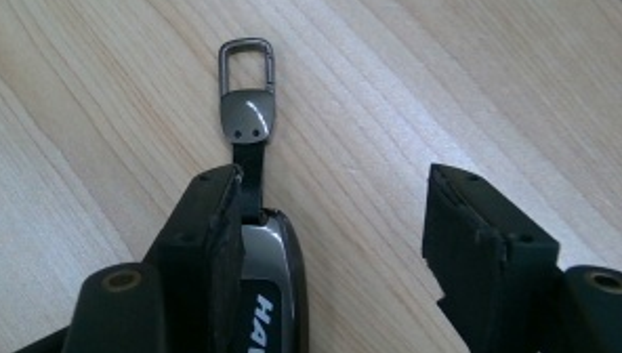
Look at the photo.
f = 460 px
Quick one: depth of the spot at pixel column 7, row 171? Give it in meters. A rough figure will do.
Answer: 0.18
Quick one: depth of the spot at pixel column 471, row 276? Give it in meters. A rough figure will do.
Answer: 0.08
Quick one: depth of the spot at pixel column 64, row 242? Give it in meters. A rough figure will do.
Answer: 0.17
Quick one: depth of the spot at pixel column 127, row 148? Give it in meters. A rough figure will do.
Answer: 0.18
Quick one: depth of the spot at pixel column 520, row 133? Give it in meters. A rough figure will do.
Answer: 0.17
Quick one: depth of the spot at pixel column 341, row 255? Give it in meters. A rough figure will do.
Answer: 0.17
